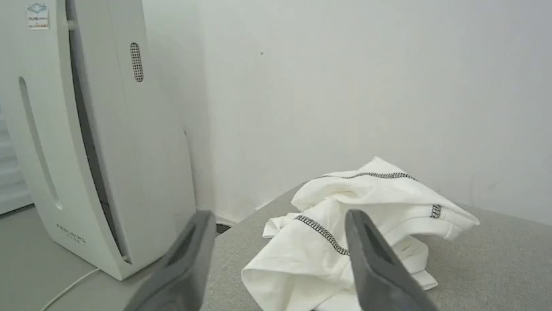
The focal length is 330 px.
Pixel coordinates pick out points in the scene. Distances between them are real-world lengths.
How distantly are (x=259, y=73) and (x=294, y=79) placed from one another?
0.112 metres

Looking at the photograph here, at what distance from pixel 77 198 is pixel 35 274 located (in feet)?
1.201

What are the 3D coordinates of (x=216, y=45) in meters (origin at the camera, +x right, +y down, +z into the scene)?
(-0.166, -0.306, 0.968)

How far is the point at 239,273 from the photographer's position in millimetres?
366

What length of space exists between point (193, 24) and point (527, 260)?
0.968 meters

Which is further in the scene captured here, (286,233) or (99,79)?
(99,79)

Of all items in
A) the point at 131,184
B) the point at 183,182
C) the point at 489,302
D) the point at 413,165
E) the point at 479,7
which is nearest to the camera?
the point at 489,302

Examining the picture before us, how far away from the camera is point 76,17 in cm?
70.5

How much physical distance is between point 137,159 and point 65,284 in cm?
44.3

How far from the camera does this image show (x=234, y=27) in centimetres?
91.3

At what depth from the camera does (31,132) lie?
87.9cm

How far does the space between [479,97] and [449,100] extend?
0.053m

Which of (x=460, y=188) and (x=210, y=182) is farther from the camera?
(x=210, y=182)

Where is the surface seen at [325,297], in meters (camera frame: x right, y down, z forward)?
(0.046, 0.133, 0.293)

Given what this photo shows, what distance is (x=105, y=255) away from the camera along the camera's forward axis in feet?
2.973

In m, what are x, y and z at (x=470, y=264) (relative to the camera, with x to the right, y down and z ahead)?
(0.218, 0.121, 0.344)

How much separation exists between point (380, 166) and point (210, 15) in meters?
0.748

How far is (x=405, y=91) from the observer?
69.6 cm

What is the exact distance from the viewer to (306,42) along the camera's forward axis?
80.1 cm

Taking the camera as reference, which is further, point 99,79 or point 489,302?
point 99,79

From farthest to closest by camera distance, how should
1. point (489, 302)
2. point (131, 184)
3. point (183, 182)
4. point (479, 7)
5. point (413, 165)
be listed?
point (183, 182) > point (131, 184) > point (413, 165) > point (479, 7) > point (489, 302)

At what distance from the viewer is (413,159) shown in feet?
2.374

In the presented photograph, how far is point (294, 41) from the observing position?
0.820 m
